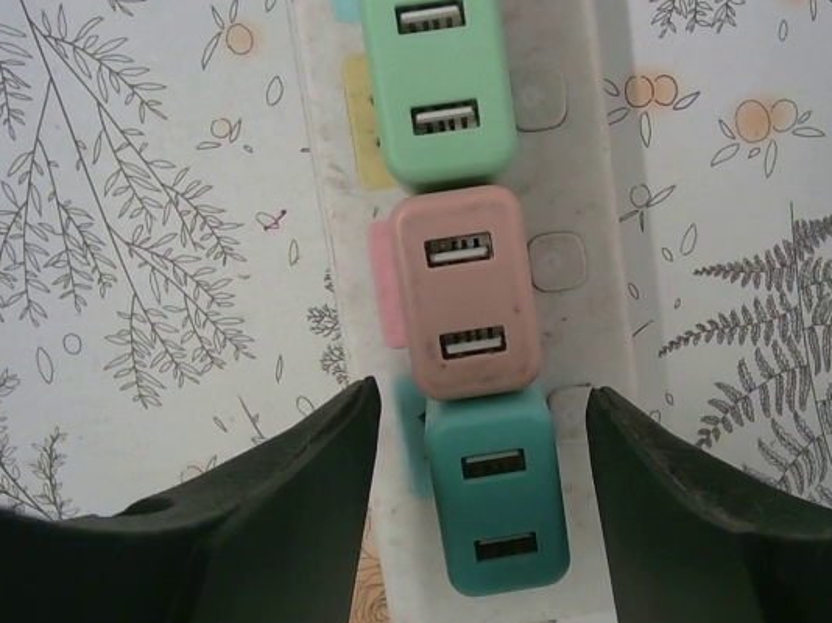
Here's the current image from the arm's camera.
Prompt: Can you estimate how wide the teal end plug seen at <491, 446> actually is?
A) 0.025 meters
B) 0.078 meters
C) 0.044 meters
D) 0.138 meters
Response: A) 0.025 meters

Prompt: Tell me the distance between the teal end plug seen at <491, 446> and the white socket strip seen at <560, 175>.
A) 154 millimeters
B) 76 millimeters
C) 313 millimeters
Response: B) 76 millimeters

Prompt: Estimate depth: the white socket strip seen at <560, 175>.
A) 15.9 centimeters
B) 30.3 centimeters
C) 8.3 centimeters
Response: A) 15.9 centimeters

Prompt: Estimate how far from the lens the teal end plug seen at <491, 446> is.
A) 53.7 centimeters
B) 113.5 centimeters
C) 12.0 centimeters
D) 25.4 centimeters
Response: C) 12.0 centimeters

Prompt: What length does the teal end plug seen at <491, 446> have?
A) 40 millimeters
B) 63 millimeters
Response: A) 40 millimeters

